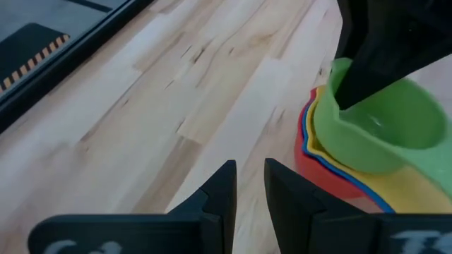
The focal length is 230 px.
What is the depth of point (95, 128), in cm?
26.2
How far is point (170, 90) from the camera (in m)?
0.283
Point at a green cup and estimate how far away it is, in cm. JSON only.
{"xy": [364, 144], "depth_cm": 14.0}
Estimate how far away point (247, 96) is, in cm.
26.9
